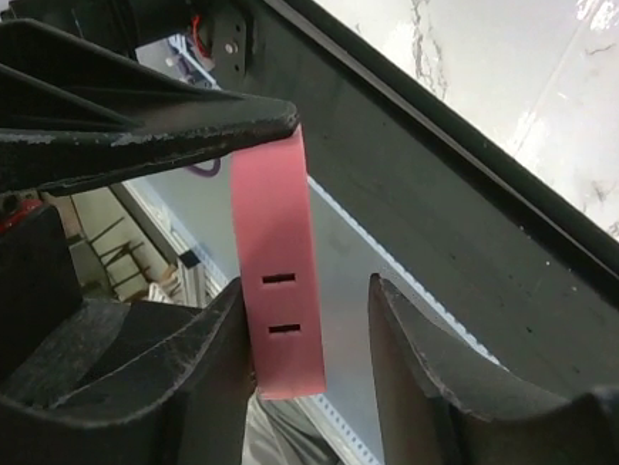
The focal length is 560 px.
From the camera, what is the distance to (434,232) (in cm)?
38.4

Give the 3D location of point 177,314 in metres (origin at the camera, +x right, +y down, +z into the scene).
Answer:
(-0.044, 0.027, 0.187)

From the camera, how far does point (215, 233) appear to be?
762 millimetres

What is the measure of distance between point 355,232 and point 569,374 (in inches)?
7.73

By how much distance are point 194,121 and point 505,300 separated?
29.1 centimetres

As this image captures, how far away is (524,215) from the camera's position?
0.323 meters

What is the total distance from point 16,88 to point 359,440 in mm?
666

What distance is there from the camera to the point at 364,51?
361 millimetres

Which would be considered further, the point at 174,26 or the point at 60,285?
the point at 174,26

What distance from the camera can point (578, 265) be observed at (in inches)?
12.17

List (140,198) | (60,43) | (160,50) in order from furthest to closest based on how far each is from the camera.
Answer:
(140,198)
(160,50)
(60,43)

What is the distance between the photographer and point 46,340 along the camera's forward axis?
0.587 ft

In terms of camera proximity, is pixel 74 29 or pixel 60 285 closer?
pixel 60 285

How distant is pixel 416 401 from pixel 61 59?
0.125 meters

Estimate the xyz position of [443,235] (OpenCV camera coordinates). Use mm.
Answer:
(91, 2, 378)

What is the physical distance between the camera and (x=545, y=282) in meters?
0.329

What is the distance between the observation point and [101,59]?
0.473ft

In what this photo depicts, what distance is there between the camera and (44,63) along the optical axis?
5.75 inches

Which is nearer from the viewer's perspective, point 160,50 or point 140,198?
point 160,50

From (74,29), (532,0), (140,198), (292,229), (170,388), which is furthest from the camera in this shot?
(140,198)

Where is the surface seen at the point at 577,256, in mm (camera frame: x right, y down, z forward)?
(150, 13, 308)

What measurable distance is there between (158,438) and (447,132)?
0.305 metres

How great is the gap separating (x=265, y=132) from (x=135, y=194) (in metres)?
0.928
